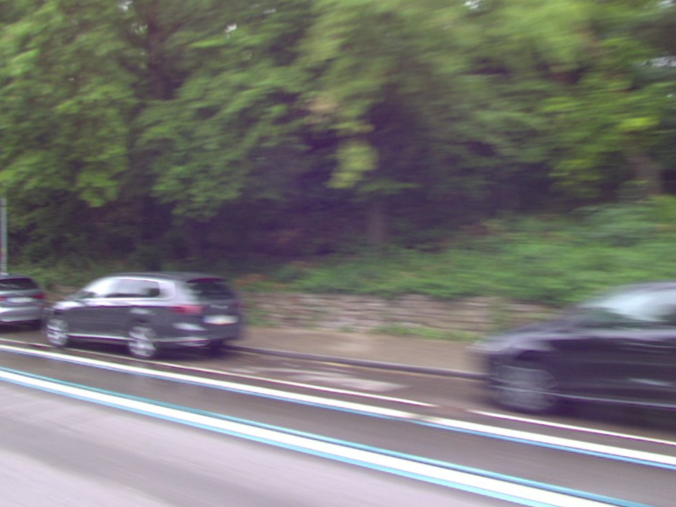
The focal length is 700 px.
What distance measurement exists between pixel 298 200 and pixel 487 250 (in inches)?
393

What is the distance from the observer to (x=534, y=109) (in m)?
16.5

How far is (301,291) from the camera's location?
16690mm

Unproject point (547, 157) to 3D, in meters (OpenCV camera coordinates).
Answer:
(4.79, -2.12, 16.18)

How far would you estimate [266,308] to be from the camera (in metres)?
17.2

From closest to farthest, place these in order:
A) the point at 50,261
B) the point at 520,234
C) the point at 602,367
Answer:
the point at 602,367, the point at 520,234, the point at 50,261

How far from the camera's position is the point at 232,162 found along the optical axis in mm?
15918

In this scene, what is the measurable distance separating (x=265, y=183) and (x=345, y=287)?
12.8 ft

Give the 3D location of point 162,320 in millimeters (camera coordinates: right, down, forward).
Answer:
(-2938, 1097, 11709)

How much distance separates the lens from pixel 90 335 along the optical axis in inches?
510

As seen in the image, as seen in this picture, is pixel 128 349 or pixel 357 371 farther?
pixel 128 349

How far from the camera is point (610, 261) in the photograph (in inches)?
514

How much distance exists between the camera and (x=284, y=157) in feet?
75.9

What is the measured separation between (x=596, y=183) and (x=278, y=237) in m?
9.70

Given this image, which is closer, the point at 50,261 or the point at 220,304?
the point at 220,304

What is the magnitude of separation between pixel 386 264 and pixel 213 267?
6245 millimetres

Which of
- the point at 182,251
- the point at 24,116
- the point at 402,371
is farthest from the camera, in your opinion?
the point at 182,251

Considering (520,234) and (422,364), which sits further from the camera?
(520,234)

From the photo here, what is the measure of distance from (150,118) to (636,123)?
424 inches

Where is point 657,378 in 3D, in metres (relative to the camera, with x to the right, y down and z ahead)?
(3.00, 1.14, 6.66)

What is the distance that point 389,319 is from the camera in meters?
15.0

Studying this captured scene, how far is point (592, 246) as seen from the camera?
14.1m

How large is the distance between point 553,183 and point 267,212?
9.26 meters
